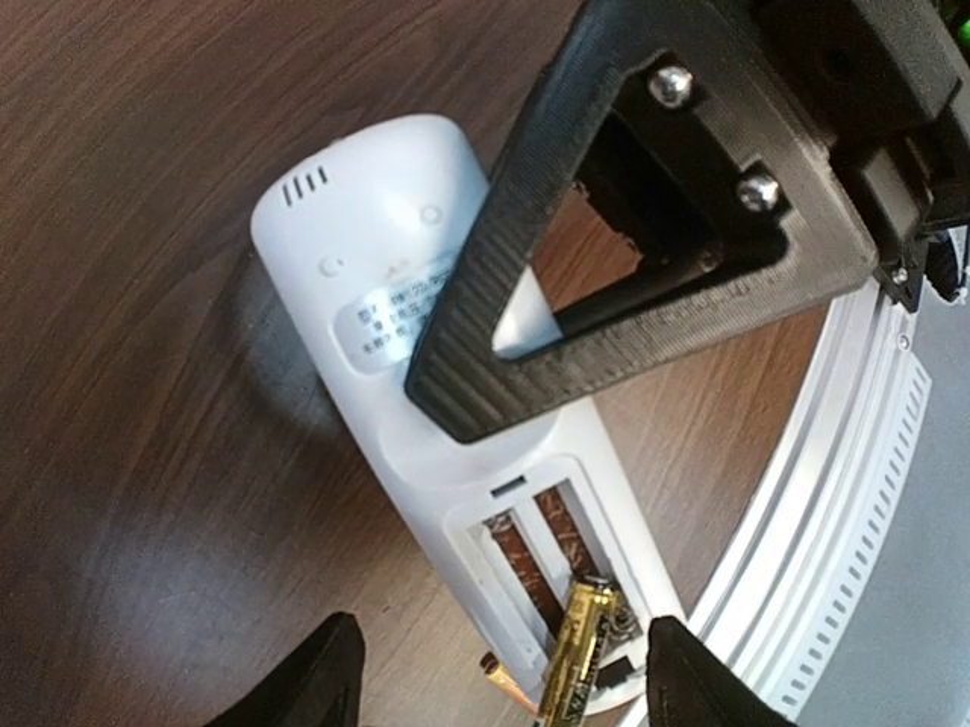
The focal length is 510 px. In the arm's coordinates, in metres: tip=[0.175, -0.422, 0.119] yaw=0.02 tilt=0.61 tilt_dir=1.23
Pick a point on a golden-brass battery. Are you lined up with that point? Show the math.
Golden-brass battery: pixel (594, 597)
Spot straight below the gripper: (497, 635)
Error right in the picture ≈ 0.019 m
Error up in the picture ≈ 0.008 m
Picture right, in the arm's axes = (cos(yaw), sin(yaw)) = (cos(0.02), sin(0.02)) = (1.000, 0.020)
Picture up, in the arm's axes = (-sin(yaw), cos(yaw)) = (-0.020, 1.000)
Move = error right × picture right + error up × picture up = 0.019 × (1.000, 0.020) + 0.008 × (-0.020, 1.000) = (0.019, 0.008) m
Goal = tip + move = (0.175, -0.422) + (0.019, 0.008) = (0.194, -0.414) m
Length of the move = √(0.019² + 0.008²) = 0.021 m
Lined up (within 0.02 m)? 0.021 ≥ 0.02, so no
